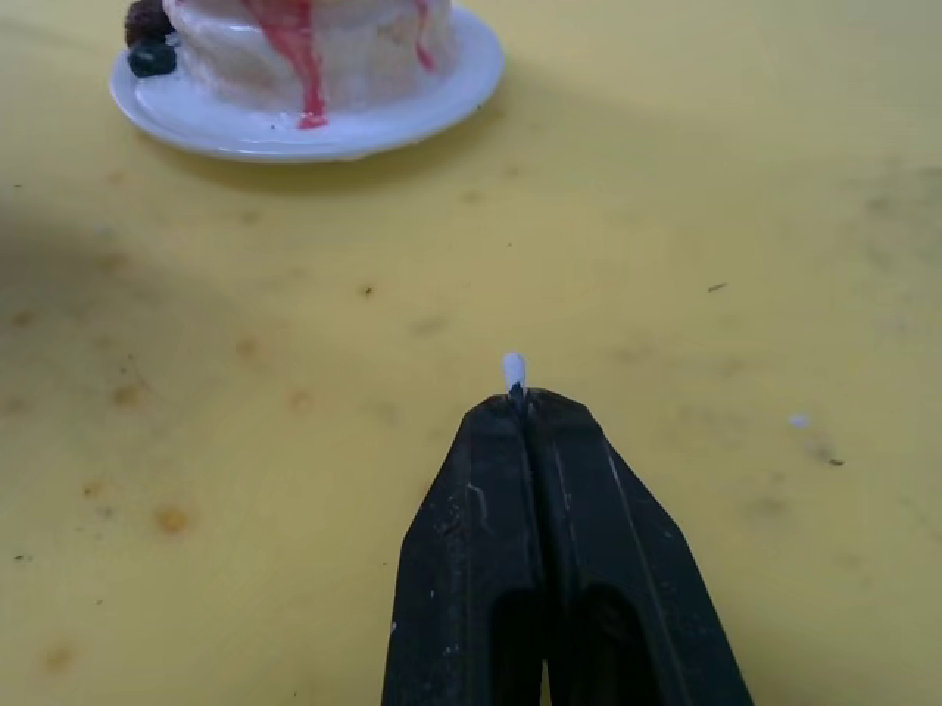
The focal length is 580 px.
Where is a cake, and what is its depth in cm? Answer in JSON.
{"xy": [309, 59], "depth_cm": 14.8}
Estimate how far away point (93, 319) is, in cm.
12.8
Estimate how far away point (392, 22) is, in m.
0.152
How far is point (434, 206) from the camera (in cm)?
15.9
